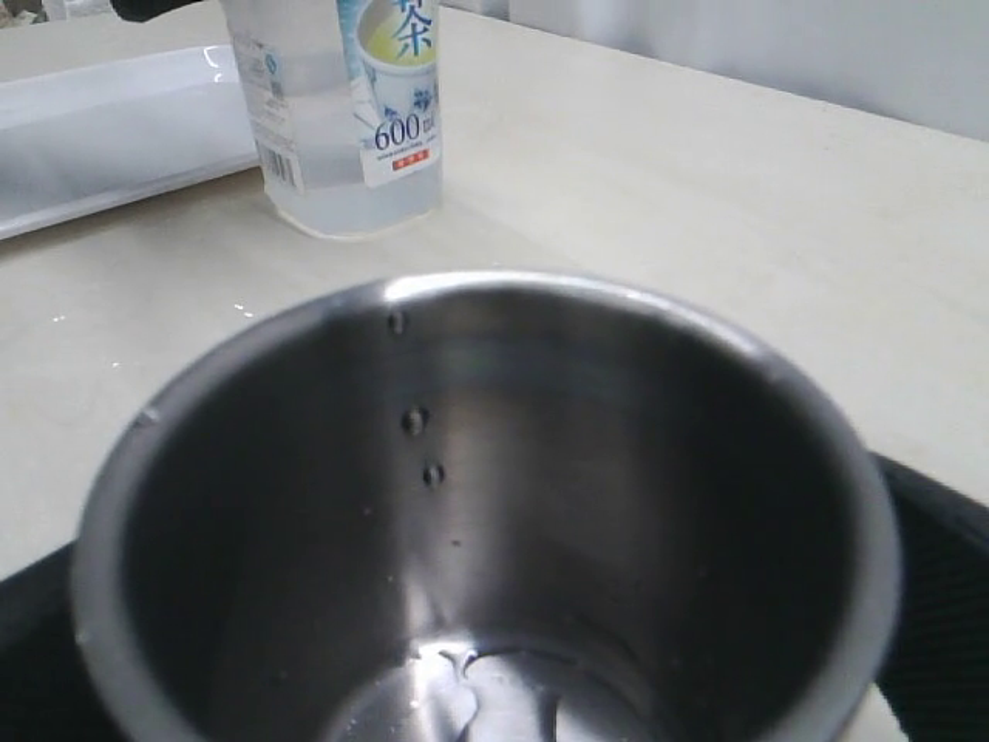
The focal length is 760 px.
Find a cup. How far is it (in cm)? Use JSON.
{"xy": [278, 462], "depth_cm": 9.6}
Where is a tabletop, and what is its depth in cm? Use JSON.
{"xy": [234, 309], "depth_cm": 24.6}
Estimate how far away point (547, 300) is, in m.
0.100
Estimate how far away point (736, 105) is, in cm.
41.9
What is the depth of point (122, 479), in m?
0.072
